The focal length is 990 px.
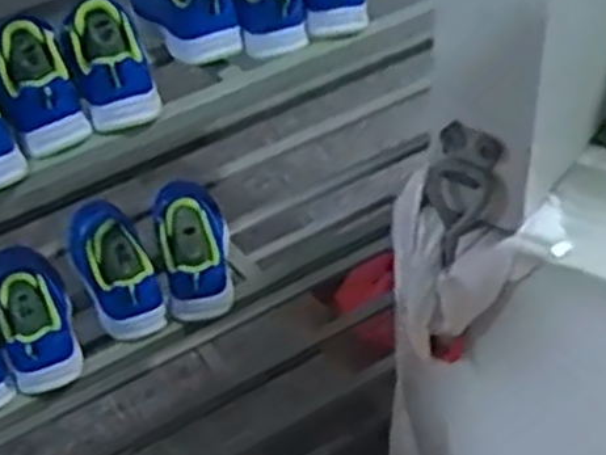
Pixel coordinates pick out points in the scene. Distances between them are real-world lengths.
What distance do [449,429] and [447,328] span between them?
69mm

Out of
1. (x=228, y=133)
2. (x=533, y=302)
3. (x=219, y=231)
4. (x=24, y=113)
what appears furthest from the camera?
(x=228, y=133)

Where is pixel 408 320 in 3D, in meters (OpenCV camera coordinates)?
(0.043, 0.039, 0.410)

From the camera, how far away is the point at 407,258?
396 mm

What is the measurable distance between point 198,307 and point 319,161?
311mm

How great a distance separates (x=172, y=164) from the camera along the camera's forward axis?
3.873ft

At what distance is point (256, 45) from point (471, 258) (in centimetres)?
54.2

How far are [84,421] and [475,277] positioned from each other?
4.346 ft

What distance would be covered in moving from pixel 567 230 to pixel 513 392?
7.9cm

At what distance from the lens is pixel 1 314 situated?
896 mm

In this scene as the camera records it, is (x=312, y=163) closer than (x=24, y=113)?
No

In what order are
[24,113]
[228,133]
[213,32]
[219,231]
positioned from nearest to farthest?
[24,113] < [213,32] < [219,231] < [228,133]

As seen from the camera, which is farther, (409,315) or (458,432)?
(458,432)

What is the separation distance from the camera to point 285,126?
117.1 centimetres

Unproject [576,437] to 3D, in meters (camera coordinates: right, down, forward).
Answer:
(0.115, 0.089, 0.422)

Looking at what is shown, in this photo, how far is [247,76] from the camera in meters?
0.896

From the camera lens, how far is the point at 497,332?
40.3 centimetres

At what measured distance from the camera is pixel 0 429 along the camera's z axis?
1135mm

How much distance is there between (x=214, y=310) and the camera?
96.6 centimetres

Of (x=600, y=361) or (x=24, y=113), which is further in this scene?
(x=24, y=113)

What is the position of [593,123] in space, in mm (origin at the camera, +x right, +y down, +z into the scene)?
(119, -42, 417)

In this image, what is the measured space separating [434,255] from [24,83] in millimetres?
472

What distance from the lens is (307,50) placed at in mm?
917
